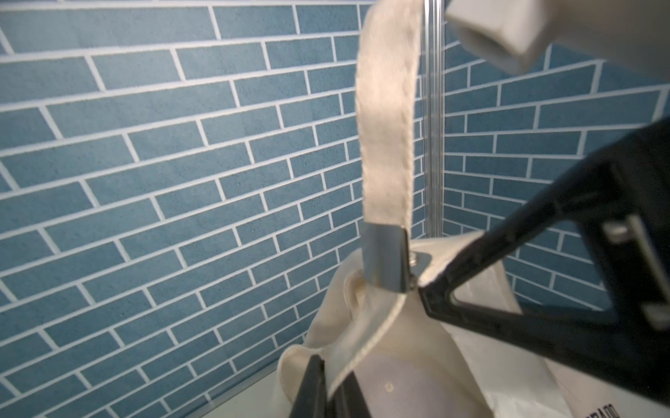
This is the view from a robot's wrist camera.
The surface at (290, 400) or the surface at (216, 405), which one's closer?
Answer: the surface at (290, 400)
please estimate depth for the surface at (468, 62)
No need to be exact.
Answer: approx. 47 cm
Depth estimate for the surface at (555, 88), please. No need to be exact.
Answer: approx. 37 cm
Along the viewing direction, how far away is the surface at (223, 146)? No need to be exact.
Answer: approx. 37 cm
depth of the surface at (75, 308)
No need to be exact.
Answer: approx. 33 cm
